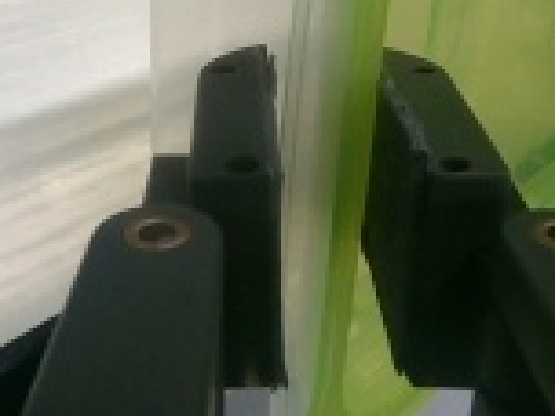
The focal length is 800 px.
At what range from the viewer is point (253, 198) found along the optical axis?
0.083 meters

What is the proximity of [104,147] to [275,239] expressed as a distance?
0.326 metres

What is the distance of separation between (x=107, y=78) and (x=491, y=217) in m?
0.359

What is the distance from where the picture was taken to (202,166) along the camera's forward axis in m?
0.084

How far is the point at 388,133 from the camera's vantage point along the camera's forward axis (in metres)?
0.095

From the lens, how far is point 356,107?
9.9cm

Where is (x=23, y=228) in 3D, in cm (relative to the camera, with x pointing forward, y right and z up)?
(35.4, -11.3, -0.9)

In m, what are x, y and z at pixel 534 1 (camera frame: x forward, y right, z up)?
(0.187, 0.062, 0.049)

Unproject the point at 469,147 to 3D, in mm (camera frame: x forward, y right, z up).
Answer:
(87, 21, 7)

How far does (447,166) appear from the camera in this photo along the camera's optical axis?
0.278 feet

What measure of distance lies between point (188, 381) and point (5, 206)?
12.45 inches

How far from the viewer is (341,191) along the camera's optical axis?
0.102 m

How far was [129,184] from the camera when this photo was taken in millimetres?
397

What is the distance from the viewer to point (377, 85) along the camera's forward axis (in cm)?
10.0

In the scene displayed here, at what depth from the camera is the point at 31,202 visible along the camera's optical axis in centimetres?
36.1
